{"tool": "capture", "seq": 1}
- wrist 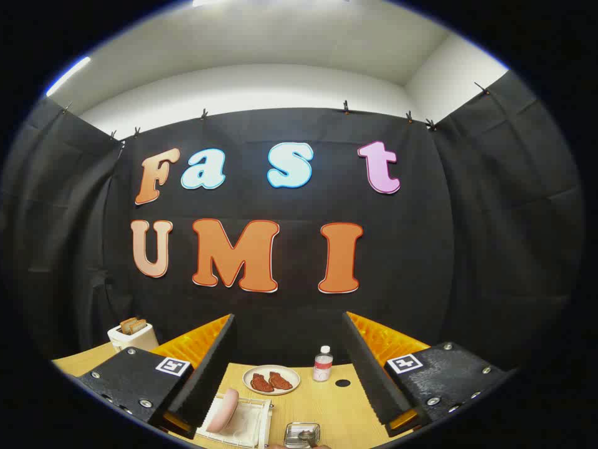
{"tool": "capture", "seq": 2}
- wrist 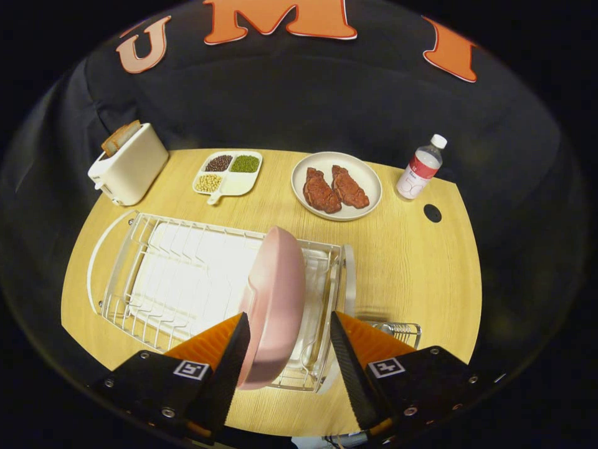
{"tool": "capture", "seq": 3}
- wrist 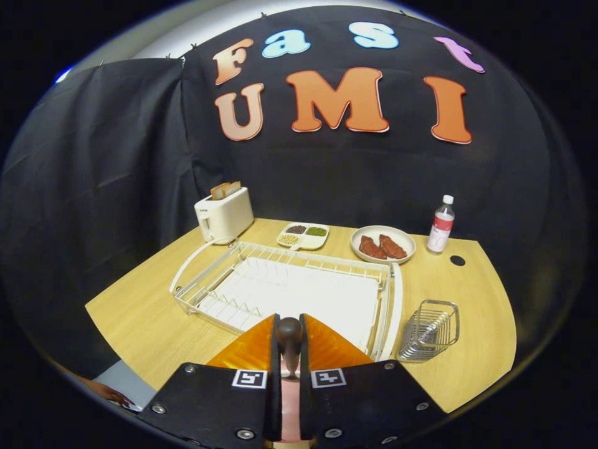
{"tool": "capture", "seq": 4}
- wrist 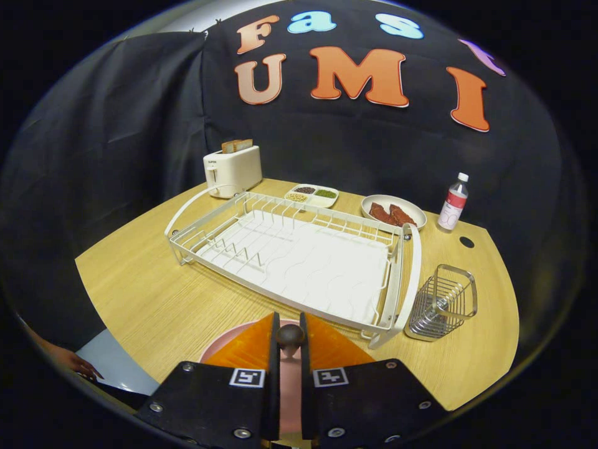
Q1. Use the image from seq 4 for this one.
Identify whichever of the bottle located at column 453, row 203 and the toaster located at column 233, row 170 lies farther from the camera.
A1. The toaster.

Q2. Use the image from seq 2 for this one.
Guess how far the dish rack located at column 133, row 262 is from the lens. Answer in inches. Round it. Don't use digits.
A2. Twelve inches.

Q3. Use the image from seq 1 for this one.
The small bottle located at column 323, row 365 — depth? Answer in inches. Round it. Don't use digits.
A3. Nineteen inches.

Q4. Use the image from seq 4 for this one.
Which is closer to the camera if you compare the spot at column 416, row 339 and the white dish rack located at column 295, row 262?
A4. The spot at column 416, row 339.

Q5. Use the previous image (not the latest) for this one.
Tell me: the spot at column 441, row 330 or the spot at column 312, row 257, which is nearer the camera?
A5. The spot at column 441, row 330.

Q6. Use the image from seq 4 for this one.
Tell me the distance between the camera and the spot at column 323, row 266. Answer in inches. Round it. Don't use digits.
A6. Fourteen inches.

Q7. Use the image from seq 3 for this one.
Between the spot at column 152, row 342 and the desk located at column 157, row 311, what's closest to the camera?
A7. The spot at column 152, row 342.

